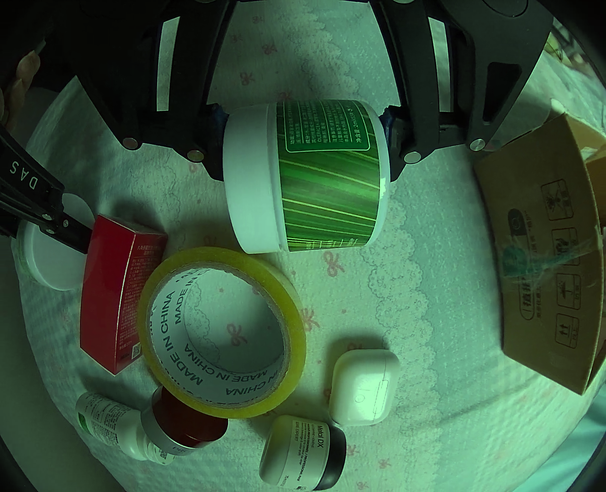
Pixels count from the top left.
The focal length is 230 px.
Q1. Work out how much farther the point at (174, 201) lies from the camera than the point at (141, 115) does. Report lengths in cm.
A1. Just about 8.9 cm.

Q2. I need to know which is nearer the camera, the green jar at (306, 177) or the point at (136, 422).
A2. the green jar at (306, 177)

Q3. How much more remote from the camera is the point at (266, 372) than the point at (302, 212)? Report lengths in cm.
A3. The point at (266, 372) is farther by 5.5 cm.

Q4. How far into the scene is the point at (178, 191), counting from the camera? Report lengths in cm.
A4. Roughly 14.3 cm.

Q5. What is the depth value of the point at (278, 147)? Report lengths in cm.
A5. The point at (278, 147) sits about 7.3 cm away.

